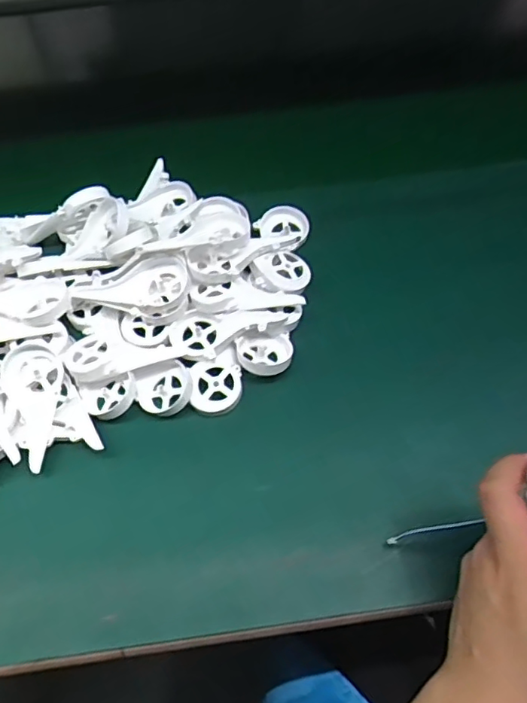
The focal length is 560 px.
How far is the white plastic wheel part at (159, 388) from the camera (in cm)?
44.6
